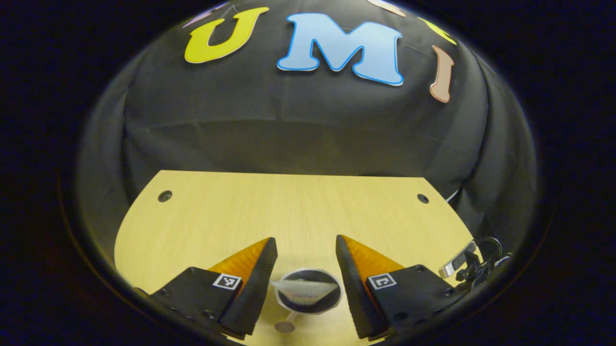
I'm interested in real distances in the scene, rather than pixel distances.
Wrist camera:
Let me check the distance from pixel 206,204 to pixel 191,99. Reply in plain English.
The Euclidean distance from pixel 206,204 to pixel 191,99 measures 17.3 in.
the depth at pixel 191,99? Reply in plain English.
The z-distance from the camera to pixel 191,99 is 14.6 in.
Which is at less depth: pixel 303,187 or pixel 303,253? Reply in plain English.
Of pixel 303,187 and pixel 303,253, the lower depth value goes to pixel 303,253.
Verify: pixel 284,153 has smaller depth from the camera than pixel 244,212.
Nope.
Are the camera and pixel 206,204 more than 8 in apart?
Yep.
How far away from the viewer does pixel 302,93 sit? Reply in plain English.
The z-distance from the camera to pixel 302,93 is 16.3 in.
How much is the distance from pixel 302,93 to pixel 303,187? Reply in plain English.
The 3D distance between pixel 302,93 and pixel 303,187 comes to 13.7 in.
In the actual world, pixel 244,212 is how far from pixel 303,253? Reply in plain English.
Straight-line distance, pixel 244,212 to pixel 303,253: 7.9 in.
